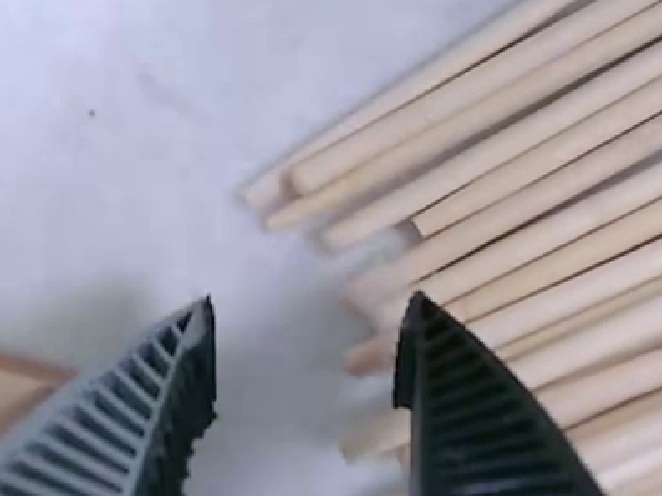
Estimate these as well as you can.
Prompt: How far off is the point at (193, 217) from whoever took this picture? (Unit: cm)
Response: 17.6 cm

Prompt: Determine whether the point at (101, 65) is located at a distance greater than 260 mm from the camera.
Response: no

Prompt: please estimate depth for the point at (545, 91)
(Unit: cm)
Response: 16.7 cm

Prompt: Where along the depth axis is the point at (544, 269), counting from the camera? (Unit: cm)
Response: 16.6 cm

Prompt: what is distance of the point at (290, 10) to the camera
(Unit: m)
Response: 0.179 m

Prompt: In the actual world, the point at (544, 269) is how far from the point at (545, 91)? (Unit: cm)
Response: 3.9 cm

